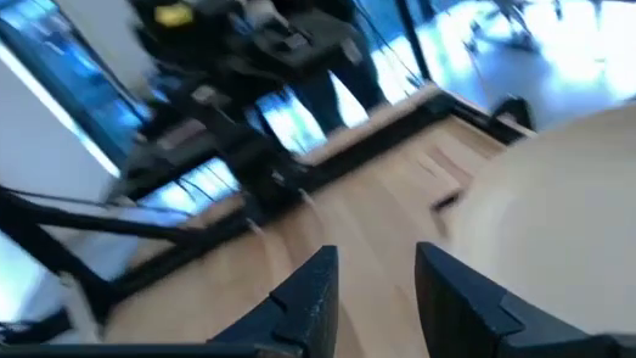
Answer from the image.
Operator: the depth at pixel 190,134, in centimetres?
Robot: 112.9 centimetres.
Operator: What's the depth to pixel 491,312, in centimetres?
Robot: 6.5 centimetres.
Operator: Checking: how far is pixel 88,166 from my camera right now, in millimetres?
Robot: 3461 millimetres.
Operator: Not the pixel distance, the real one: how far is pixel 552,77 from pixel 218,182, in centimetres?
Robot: 212.9 centimetres.
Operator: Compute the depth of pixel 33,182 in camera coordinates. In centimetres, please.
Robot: 331.1 centimetres.
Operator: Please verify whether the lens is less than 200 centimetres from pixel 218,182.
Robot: Yep.
